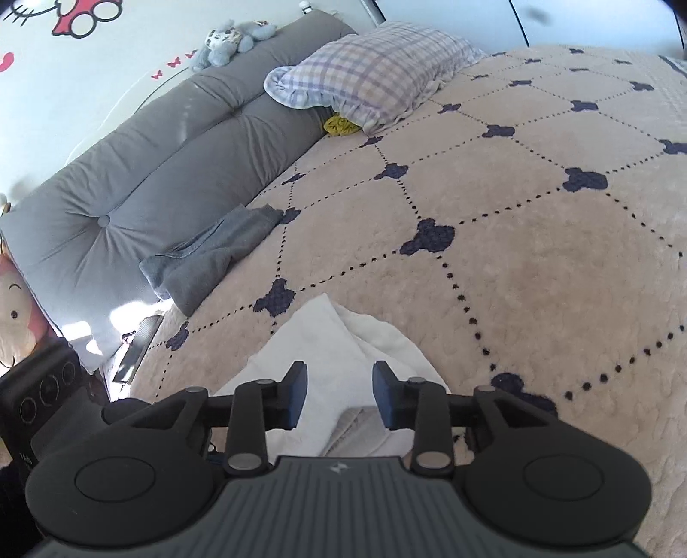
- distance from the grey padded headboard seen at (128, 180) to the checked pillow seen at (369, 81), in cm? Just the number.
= 64.8
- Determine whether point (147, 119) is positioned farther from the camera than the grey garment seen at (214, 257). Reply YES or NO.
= YES
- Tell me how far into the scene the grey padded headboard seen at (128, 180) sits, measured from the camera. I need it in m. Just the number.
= 0.616
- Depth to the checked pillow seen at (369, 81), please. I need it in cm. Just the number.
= 68.6
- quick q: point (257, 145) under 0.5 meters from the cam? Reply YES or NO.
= NO
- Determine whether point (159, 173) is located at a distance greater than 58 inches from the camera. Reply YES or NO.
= NO
